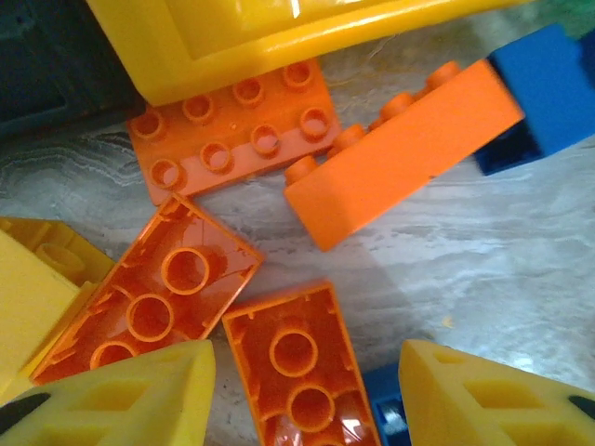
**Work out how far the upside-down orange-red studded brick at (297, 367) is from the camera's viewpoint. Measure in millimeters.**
101

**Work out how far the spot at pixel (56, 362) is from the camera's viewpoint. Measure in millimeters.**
100

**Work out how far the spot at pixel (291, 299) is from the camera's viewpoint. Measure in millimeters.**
100

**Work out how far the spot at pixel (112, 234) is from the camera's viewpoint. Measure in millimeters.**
121

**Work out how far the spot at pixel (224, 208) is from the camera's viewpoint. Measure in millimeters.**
122

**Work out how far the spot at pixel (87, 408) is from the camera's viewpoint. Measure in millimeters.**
63

